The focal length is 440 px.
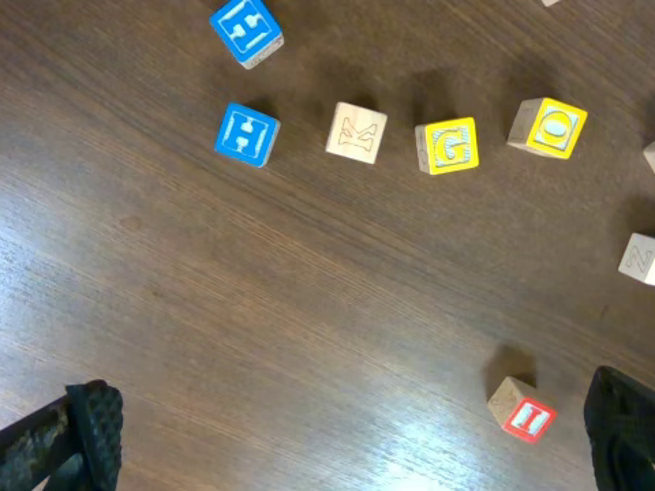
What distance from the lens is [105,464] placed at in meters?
0.085

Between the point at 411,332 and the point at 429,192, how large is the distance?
105 millimetres

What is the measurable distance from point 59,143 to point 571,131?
1.070ft

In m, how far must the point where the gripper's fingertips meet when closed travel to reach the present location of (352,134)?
0.197

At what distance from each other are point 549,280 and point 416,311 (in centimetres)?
10.1

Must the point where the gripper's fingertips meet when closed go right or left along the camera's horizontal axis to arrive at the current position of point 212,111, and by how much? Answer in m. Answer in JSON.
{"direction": "left", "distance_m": 0.077}

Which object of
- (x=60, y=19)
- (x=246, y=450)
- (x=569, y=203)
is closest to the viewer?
(x=60, y=19)

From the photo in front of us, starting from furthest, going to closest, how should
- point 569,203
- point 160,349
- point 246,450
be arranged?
point 246,450, point 160,349, point 569,203

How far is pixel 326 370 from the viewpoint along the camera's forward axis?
33.7cm

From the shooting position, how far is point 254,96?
28.8 cm

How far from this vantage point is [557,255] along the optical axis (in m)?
0.318

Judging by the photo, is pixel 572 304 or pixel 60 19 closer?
pixel 60 19

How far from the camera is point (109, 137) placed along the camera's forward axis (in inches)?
11.51

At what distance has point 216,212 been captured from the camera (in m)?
0.306

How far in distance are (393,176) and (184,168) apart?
140mm

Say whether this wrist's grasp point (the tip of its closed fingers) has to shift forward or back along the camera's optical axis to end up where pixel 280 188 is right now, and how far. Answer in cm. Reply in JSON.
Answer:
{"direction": "forward", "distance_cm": 20.7}

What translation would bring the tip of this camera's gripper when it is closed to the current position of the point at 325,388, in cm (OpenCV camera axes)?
(-0.3, 7.6, 24.5)

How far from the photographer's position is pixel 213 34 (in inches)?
10.98

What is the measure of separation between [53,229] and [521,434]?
363 mm

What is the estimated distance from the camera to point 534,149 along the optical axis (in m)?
0.276

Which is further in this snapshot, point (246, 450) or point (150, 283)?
point (246, 450)

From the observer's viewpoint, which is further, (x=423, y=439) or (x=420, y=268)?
(x=423, y=439)

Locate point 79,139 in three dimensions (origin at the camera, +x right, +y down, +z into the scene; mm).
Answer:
(-161, -69, 292)

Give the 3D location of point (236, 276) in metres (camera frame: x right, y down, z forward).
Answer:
(-0.064, 0.022, 0.317)

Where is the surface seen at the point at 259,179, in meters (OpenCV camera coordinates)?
(-0.045, -0.045, 0.301)

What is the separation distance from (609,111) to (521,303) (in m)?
0.147

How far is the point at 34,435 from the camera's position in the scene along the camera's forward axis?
7.1 cm
